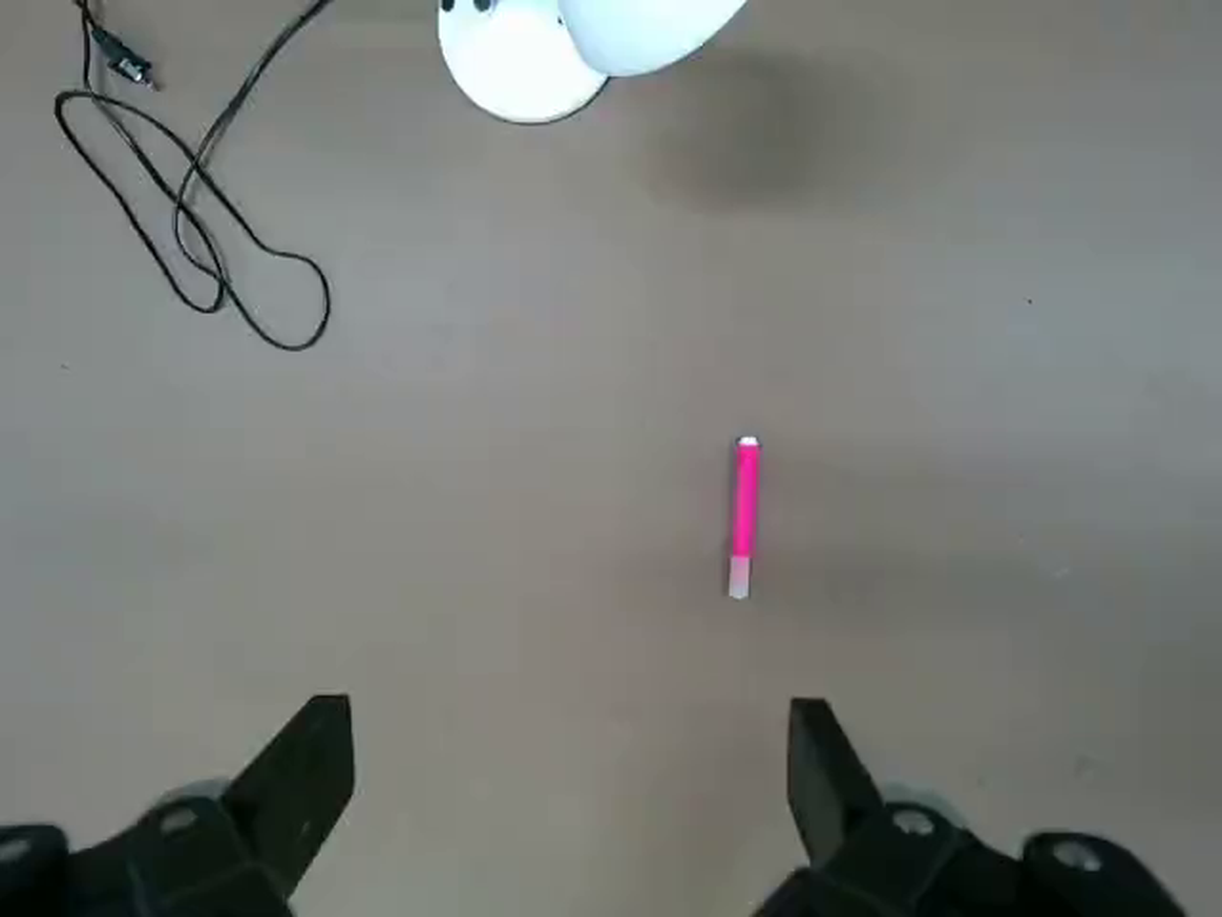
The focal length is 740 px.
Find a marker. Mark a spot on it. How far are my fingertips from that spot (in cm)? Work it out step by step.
Where the fingertips would meet: pixel (575, 709), depth ≈ 15.6 cm
Marker: pixel (741, 518), depth ≈ 59.5 cm
Ahead = object depth − fingertip depth = 59.5 − 15.6 = 43.9 cm
Right of the fingertips ≈ 11.0 cm
Down from the fingertips ≈ -1.1 cm
Straight-line distance = √(ahead² + right² + down²) = √(43.9² + 11.0² + (-1.1)²) = 45.3 cm
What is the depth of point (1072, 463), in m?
0.595
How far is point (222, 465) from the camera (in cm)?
61.8
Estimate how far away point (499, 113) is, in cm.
57.2
